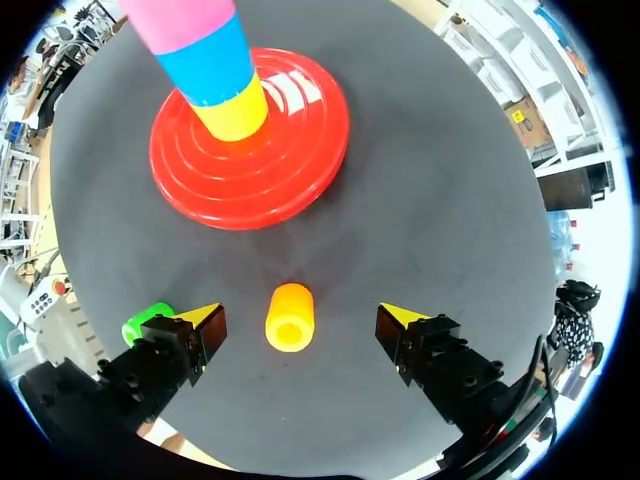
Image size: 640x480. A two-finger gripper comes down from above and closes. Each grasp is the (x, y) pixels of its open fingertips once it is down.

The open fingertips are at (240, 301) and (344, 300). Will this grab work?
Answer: Yes

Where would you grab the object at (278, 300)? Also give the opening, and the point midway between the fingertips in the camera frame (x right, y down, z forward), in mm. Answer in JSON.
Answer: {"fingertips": [[255, 307], [328, 315]], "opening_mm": 50, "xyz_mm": [-11, 53, 136]}

